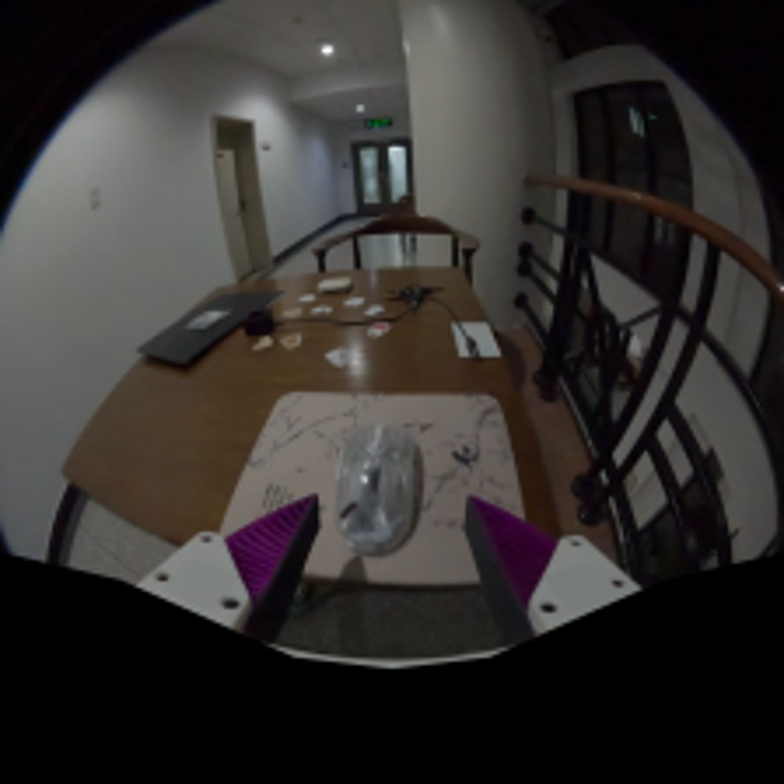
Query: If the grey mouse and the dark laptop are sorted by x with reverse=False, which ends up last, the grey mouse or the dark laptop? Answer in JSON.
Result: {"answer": "the grey mouse"}
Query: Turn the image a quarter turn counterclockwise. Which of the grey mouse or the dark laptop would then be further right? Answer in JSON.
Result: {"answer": "the grey mouse"}
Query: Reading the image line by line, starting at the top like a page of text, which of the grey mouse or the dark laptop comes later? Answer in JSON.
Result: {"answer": "the grey mouse"}
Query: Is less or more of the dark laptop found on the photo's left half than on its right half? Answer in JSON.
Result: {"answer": "more"}
